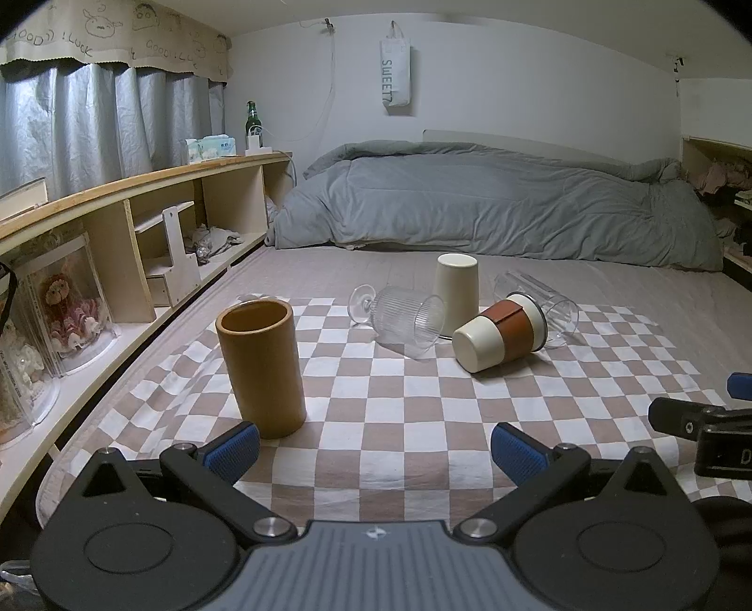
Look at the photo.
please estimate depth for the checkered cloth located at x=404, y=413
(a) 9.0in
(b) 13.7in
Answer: (b)
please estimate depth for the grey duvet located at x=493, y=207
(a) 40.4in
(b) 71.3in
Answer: (a)
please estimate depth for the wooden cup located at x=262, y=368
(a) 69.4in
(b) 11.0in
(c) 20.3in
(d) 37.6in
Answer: (b)
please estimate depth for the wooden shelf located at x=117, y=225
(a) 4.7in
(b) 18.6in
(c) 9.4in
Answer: (b)
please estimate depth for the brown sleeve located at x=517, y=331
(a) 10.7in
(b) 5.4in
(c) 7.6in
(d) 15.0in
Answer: (d)
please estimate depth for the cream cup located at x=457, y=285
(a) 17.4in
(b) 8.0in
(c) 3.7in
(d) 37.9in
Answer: (a)
